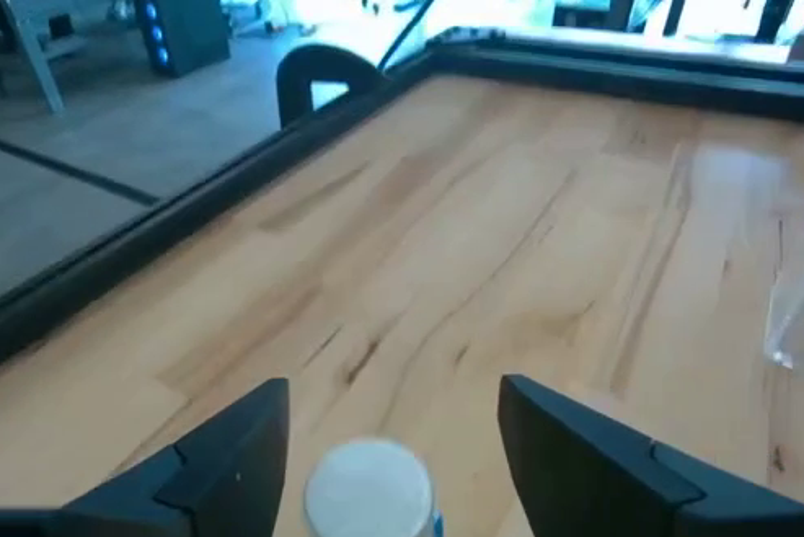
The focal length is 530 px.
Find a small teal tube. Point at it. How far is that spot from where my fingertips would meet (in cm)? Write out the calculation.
Where the fingertips would meet: pixel (401, 391), depth: about 11.0 cm
Small teal tube: pixel (374, 506), depth: about 8.7 cm
Ahead = object depth - fingertip depth = 8.7 - 11.0 = -2.3 cm
Right of the fingertips: about -0.6 cm
Down from the fingertips: about 1.5 cm
Straight-line distance = sqrt(ahead^2 + right^2 + down^2) = sqrt((-2.3)^2 + (-0.6)^2 + 1.5^2) = 2.8 cm
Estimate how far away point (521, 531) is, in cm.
17.2
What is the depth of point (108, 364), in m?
0.24
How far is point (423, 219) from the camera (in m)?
0.32
